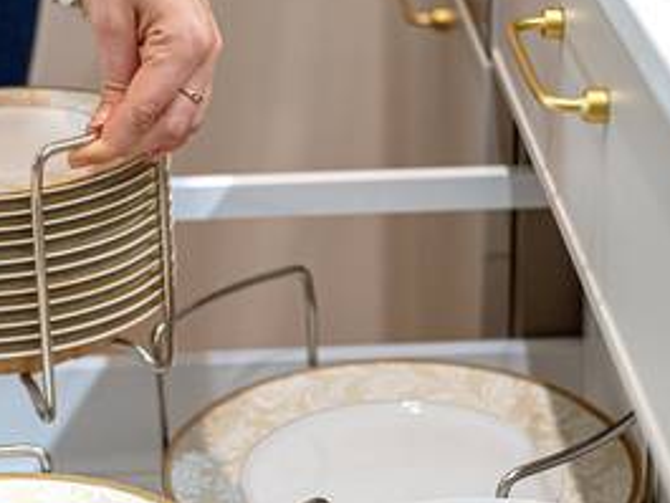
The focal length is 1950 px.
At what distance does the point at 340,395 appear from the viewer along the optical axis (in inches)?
49.7

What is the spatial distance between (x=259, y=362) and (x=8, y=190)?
1.12 feet

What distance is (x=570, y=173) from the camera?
3.48 ft

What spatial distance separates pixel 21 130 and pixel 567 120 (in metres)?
0.32

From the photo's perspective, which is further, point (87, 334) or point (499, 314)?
point (499, 314)

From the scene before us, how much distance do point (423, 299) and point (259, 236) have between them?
0.21m

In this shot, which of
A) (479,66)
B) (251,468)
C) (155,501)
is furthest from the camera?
(479,66)

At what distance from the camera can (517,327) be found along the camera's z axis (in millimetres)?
1430

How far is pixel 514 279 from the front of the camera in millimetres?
1428

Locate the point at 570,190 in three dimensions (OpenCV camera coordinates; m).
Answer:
(0.13, -0.03, 1.07)

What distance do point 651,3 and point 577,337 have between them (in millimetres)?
602

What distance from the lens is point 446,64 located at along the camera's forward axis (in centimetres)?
181

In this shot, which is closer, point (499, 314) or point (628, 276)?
point (628, 276)

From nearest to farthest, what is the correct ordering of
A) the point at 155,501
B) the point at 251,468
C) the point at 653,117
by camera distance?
1. the point at 653,117
2. the point at 155,501
3. the point at 251,468

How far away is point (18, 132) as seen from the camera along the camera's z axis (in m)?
1.13

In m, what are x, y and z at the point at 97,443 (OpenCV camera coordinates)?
(-0.15, 0.12, 1.25)

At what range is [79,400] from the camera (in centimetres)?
124

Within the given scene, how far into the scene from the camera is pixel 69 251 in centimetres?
101

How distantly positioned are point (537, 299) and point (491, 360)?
9 centimetres

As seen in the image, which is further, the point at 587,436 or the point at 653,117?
the point at 587,436

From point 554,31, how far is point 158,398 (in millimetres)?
366

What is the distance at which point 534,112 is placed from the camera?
3.93 feet

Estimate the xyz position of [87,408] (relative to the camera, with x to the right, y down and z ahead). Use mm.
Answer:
(-159, 101, 1243)
